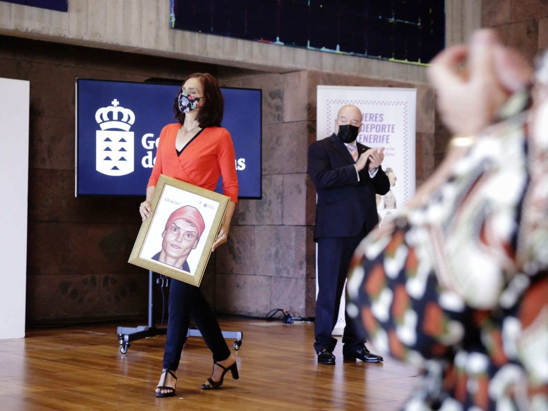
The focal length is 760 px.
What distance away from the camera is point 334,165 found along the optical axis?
457cm

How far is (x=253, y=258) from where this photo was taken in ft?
23.9

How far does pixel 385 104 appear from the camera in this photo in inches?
246

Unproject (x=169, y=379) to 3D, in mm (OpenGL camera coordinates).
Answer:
(-458, -763, -3325)

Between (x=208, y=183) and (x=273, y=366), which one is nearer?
(x=208, y=183)

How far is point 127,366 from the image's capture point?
14.0ft

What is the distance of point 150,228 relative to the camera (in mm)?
3307

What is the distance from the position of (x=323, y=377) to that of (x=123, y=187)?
2.69 meters

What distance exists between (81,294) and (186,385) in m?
3.34

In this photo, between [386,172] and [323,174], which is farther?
[386,172]

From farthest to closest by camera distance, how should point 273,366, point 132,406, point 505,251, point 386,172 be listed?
point 386,172 → point 273,366 → point 132,406 → point 505,251

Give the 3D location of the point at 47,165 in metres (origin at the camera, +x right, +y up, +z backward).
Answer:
(-1.96, 0.34, -6.54)

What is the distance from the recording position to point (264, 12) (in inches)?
259

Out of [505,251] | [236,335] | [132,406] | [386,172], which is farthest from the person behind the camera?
[386,172]

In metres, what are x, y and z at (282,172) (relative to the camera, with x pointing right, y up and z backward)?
(0.08, 0.30, -7.01)

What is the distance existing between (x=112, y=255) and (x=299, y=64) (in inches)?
95.5

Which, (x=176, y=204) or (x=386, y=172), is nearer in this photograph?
(x=176, y=204)

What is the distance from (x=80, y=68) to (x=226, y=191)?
3768 mm

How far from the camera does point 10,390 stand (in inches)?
137

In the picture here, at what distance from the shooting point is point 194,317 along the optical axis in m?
3.36

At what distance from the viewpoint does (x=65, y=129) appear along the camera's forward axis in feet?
21.7

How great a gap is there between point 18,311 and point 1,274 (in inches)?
11.7

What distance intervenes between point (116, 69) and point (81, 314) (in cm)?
224
